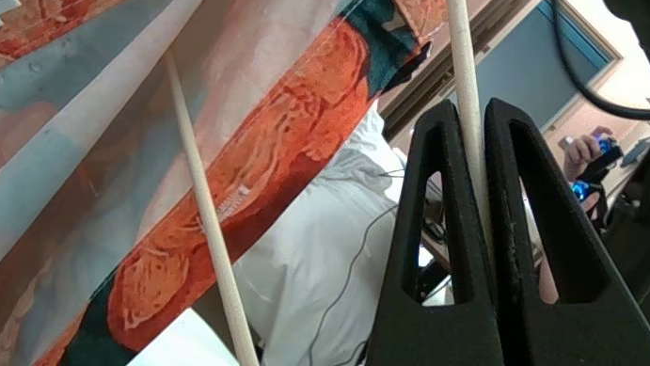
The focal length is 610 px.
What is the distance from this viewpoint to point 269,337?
1.332 metres

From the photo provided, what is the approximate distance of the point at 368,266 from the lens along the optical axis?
1.413 metres

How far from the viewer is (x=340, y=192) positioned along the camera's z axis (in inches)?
58.79

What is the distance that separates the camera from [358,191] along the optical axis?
1537mm
